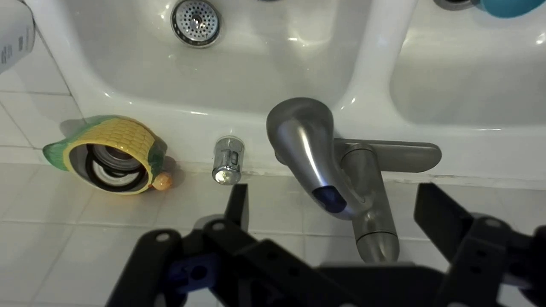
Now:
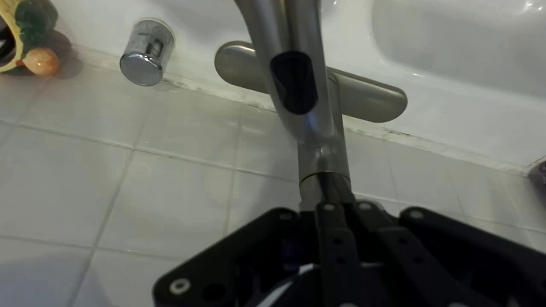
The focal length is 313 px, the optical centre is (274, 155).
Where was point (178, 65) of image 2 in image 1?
[249, 161]
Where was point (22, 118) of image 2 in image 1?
[155, 222]
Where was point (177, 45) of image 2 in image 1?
[246, 149]
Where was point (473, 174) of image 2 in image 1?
[531, 201]
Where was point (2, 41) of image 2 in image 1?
[137, 173]
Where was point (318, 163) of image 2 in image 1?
[368, 225]
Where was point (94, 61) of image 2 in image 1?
[191, 169]
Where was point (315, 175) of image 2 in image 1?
[367, 235]
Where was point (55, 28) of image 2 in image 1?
[166, 154]
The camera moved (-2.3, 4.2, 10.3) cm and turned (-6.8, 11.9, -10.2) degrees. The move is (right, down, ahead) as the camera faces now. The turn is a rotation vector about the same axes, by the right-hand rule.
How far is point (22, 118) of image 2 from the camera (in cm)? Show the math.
Same point in image 1: (155, 222)
Lens distortion: small
With the camera's turn undone = (155, 222) rotated by (6.8, -11.9, 10.2) degrees = (68, 159)
Shift in x = 68 − 22 = 46 px
Pixels from centre = 68 − 274 = -206 px
Depth = (focal length × move right − pixels from centre × move ahead) ÷ shift = (313 × (-2.3) − (-206) × 10.3) ÷ 46 = (-719.9 − (-2121.8)) ÷ 46 = 1401.9 ÷ 46 = 30.5 cm
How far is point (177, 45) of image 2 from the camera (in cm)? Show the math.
Same point in image 1: (246, 149)
Lens distortion: small
With the camera's turn undone = (246, 149) rotated by (6.8, -11.9, 10.2) degrees = (183, 99)
Shift in y = 99 − 45 = 54 px
Pixels from centre = 99 − 155 = -56 px
Depth = (focal length × move down − pixels from centre × move ahead) ÷ shift = (313 × 4.2 − (-56) × 10.3) ÷ 54 = (1314.6 − (-576.8)) ÷ 54 = 1891.4 ÷ 54 = 35.0 cm
